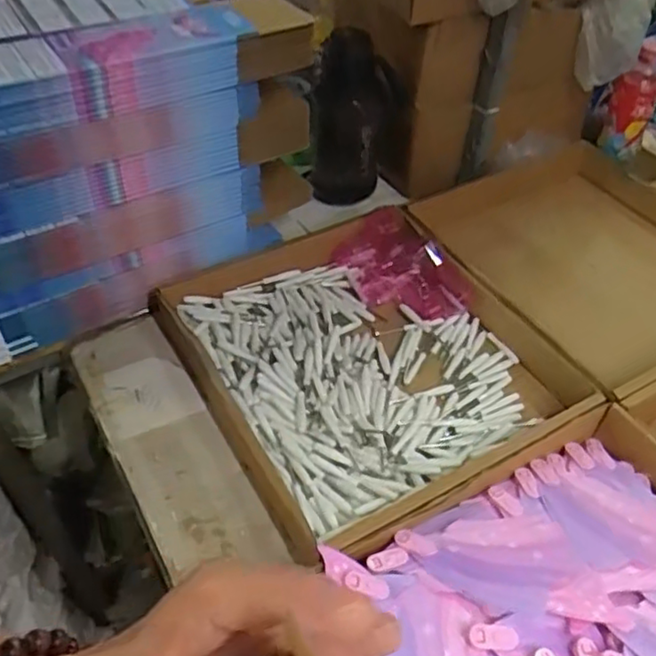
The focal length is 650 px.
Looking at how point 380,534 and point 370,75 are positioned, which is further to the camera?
point 370,75

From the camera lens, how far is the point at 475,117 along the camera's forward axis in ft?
2.946

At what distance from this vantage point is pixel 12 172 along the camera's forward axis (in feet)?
2.012

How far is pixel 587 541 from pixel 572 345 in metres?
0.378

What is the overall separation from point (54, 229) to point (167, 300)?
146mm

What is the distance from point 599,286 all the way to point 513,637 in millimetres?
545

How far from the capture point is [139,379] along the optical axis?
73.5 cm

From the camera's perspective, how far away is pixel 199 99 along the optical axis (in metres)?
0.677

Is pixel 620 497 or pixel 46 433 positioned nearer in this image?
pixel 620 497

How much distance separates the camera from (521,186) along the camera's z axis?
949mm

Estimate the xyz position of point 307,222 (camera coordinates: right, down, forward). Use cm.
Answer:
(-3.0, -15.1, 93.4)

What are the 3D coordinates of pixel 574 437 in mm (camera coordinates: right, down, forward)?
(246, 110, 650)

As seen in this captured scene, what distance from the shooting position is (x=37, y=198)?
643mm

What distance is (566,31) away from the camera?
89.1cm

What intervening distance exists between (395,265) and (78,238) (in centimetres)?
38.8

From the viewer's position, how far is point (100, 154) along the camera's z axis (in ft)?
2.149

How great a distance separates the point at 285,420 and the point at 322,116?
0.473 m

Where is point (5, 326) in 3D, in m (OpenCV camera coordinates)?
(-0.353, -0.001, 0.712)

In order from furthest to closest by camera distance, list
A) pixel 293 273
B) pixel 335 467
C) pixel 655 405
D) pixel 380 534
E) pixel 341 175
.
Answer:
pixel 341 175 > pixel 293 273 > pixel 655 405 > pixel 335 467 > pixel 380 534

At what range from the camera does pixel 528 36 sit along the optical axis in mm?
882

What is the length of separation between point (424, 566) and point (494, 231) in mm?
529

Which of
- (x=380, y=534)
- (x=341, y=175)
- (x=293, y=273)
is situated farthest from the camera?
(x=341, y=175)

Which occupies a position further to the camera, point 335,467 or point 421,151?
point 421,151
